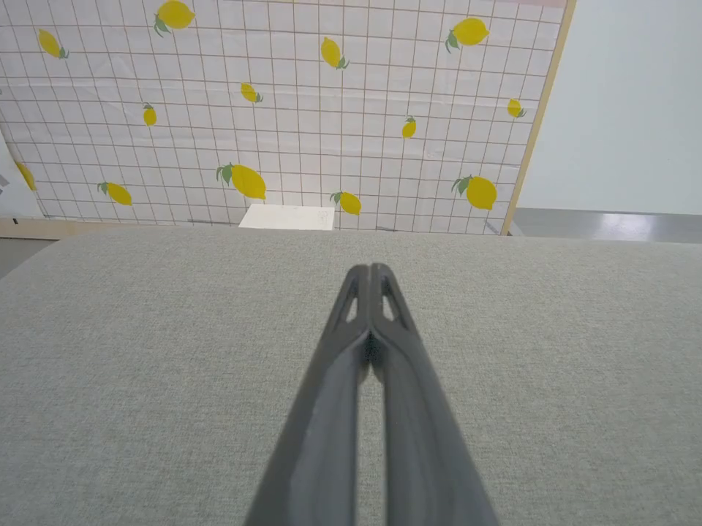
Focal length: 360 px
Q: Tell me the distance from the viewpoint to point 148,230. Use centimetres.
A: 42.2 cm
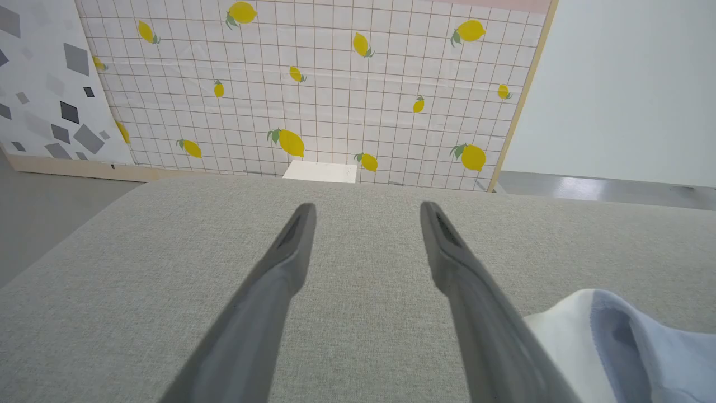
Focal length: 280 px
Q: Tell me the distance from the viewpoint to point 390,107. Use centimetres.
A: 82.2 cm
